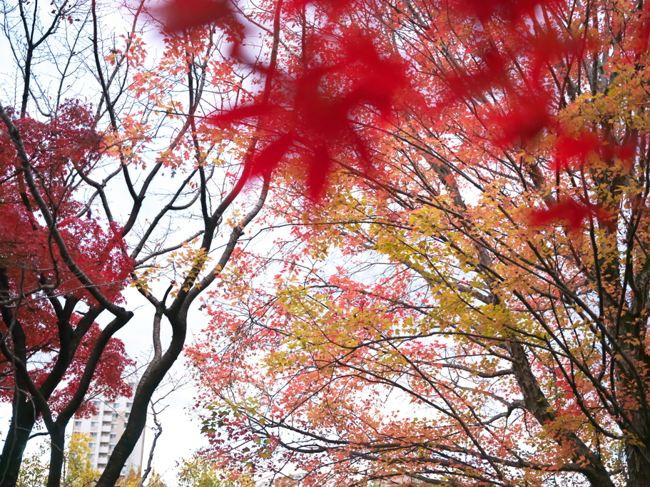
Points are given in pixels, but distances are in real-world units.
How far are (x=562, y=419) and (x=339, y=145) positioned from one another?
132 inches

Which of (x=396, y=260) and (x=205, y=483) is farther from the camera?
(x=205, y=483)

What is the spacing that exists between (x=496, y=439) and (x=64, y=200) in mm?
7494

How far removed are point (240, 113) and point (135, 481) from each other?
1792 centimetres

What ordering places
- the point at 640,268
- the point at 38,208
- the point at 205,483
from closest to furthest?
1. the point at 640,268
2. the point at 38,208
3. the point at 205,483

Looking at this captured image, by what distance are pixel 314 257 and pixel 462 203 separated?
6.55 feet

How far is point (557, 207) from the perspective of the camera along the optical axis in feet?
15.0

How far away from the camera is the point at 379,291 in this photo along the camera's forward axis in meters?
7.38

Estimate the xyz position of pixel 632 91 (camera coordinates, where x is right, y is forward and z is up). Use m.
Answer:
(2.28, 3.70, 1.13)

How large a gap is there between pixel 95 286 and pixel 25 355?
8.51 feet

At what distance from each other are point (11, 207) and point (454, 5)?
22.0 ft

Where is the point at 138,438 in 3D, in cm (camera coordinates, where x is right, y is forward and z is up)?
(-256, 700, -267)

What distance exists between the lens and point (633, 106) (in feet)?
13.1

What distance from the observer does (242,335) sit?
21.0ft

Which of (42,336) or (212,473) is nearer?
(42,336)

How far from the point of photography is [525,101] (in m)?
4.70

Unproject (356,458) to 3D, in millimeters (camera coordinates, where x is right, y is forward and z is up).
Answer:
(387, 6200, -2641)

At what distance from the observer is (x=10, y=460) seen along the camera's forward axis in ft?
23.2

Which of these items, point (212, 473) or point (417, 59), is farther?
point (212, 473)

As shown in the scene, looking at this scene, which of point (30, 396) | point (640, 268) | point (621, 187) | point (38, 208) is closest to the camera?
point (621, 187)

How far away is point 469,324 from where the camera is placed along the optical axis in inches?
184

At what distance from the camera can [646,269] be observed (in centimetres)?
527

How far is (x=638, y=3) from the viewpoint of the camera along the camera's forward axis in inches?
181
